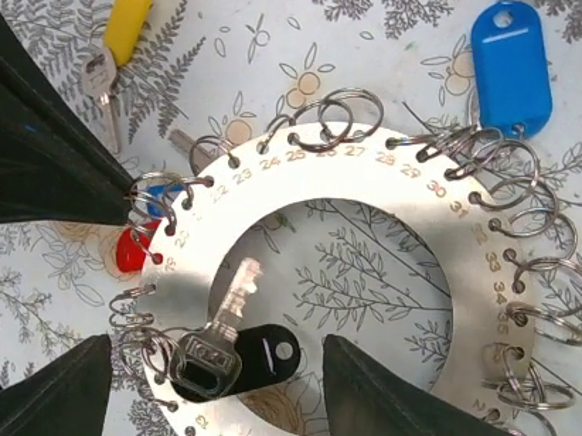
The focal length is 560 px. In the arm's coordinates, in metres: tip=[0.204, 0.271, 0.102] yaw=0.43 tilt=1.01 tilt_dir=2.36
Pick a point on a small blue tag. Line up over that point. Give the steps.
Small blue tag: pixel (507, 36)
Going straight down, the gripper lands at: (299, 335)
Error right in the picture ≈ 0.069 m
Error up in the picture ≈ 0.103 m
Picture right, in the arm's axes = (cos(yaw), sin(yaw)) = (cos(0.43), sin(0.43)) = (0.909, 0.417)
Picture up, in the arm's axes = (-sin(yaw), cos(yaw)) = (-0.417, 0.909)
Move = error right * picture right + error up * picture up = 0.069 * (0.909, 0.417) + 0.103 * (-0.417, 0.909) = (0.020, 0.122) m
New position = tip + move = (0.204, 0.271) + (0.020, 0.122) = (0.224, 0.393) m
Length of the move = sqrt(0.020^2 + 0.122^2) = 0.124 m
Lined up already (within 0.02 m)? 0.124 >= 0.02, so no
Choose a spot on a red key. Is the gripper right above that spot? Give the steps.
Red key: pixel (129, 255)
Going straight down, the gripper lands at: (299, 335)
Error right in the picture ≈ -0.097 m
Error up in the picture ≈ 0.035 m
Picture right, in the arm's axes = (cos(yaw), sin(yaw)) = (cos(0.43), sin(0.43)) = (0.909, 0.417)
Picture up, in the arm's axes = (-sin(yaw), cos(yaw)) = (-0.417, 0.909)
Move = error right * picture right + error up * picture up = -0.097 * (0.909, 0.417) + 0.035 * (-0.417, 0.909) = (-0.103, -0.009) m
New position = tip + move = (0.204, 0.271) + (-0.103, -0.009) = (0.101, 0.262) m
Length of the move = sqrt((-0.103)^2 + (-0.009)^2) = 0.103 m
Lined up (within 0.02 m)? 0.103 >= 0.02, so no
